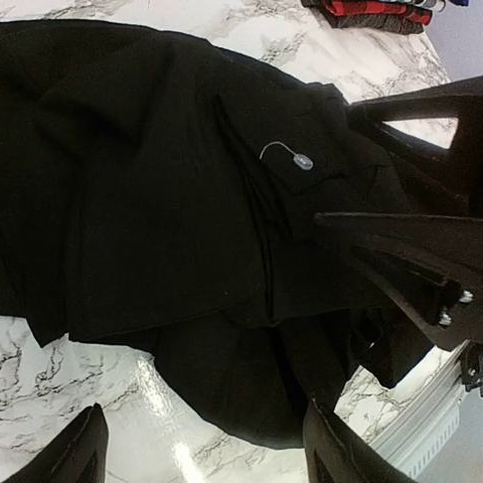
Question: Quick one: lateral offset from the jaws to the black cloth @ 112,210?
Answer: left by 0.044 meters

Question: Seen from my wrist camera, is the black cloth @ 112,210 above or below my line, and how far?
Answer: up by 0.038 meters

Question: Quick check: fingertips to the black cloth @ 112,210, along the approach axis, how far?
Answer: 0.088 meters

